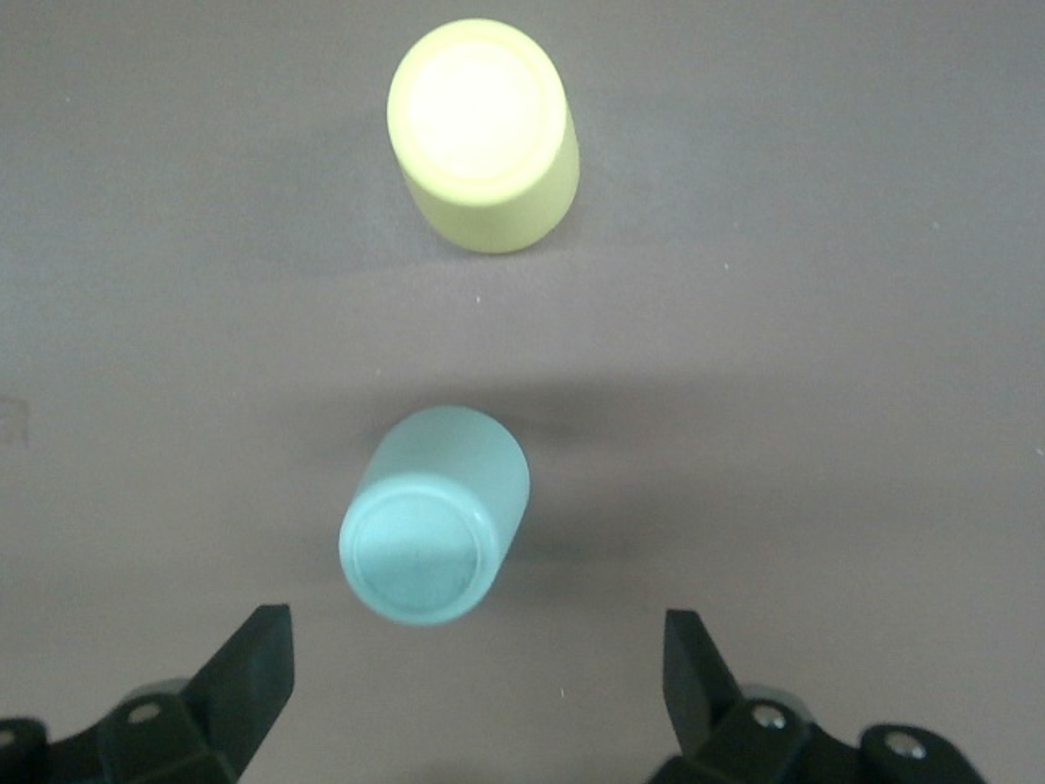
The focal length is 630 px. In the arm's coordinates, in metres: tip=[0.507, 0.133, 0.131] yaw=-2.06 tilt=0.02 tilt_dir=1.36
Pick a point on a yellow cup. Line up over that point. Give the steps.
Yellow cup: pixel (480, 123)
Going straight down, the gripper lands at: (496, 550)
Error right in the picture ≈ -0.002 m
Error up in the picture ≈ 0.140 m
Picture right, in the arm's axes = (cos(yaw), sin(yaw)) = (cos(-2.06), sin(-2.06)) = (-0.470, -0.883)
Picture up, in the arm's axes = (-sin(yaw), cos(yaw)) = (0.883, -0.470)
Move = error right × picture right + error up × picture up = -0.002 × (-0.470, -0.883) + 0.140 × (0.883, -0.470) = (0.125, -0.064) m
Goal = tip + move = (0.507, 0.133) + (0.125, -0.064) = (0.632, 0.069) m
Distance to move = √(0.125² + (-0.064)²) = 0.140 m
Already lined up (within 0.02 m)? 0.140 ≥ 0.02, so no
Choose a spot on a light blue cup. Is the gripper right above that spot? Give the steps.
Light blue cup: pixel (430, 526)
Going straight down, the gripper lands at: (496, 550)
Error right in the picture ≈ -0.022 m
Error up in the picture ≈ 0.010 m
Picture right, in the arm's axes = (cos(yaw), sin(yaw)) = (cos(-2.06), sin(-2.06)) = (-0.470, -0.883)
Picture up, in the arm's axes = (-sin(yaw), cos(yaw)) = (0.883, -0.470)
Move = error right × picture right + error up × picture up = -0.022 × (-0.470, -0.883) + 0.010 × (0.883, -0.470) = (0.019, 0.015) m
Goal = tip + move = (0.507, 0.133) + (0.019, 0.015) = (0.526, 0.148) m
Distance to move = √(0.019² + 0.015²) = 0.024 m
Lined up (within 0.02 m)? 0.024 ≥ 0.02, so no
